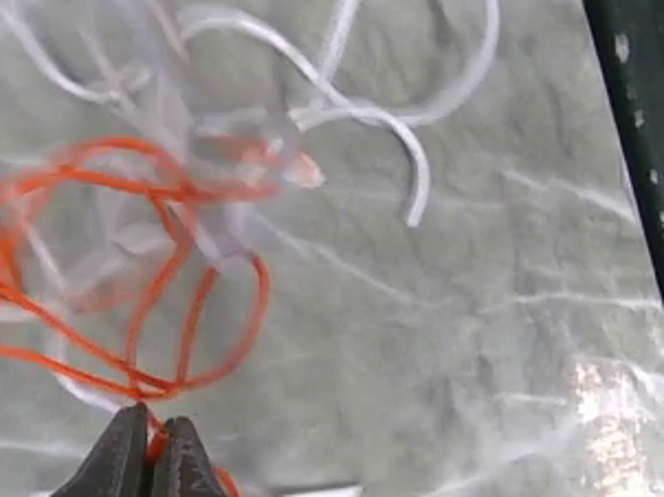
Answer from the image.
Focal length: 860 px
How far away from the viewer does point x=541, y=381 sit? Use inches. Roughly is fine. 8
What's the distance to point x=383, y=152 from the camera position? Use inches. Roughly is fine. 9
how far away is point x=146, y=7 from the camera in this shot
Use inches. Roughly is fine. 9
